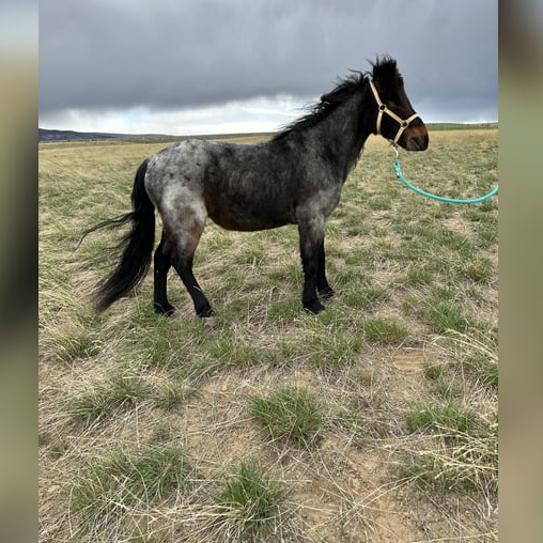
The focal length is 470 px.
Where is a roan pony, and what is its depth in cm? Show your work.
Pixel: (258, 187)
Edge pixels: (97, 290), (408, 101)
Size in the image = sqrt((408 - 97)^2 + (290 - 101)^2) = 364 px
True size: about 243.8 cm
Distance from the camera = focal length * true size / size in the image = 470 * 243.8 / 364 = 314.8 cm
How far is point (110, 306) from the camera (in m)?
3.277
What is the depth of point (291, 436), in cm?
203.8
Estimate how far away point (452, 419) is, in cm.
199.9
